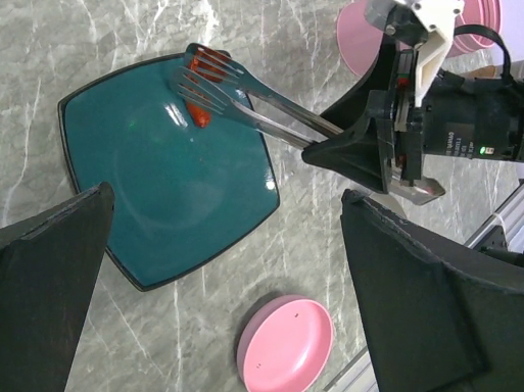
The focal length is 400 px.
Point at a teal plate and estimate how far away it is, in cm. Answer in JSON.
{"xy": [194, 187], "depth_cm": 37.0}
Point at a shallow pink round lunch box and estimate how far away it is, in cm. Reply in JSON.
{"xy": [285, 345], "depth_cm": 43.0}
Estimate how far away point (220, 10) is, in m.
0.42
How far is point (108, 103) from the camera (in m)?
0.32
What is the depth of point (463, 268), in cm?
7.7
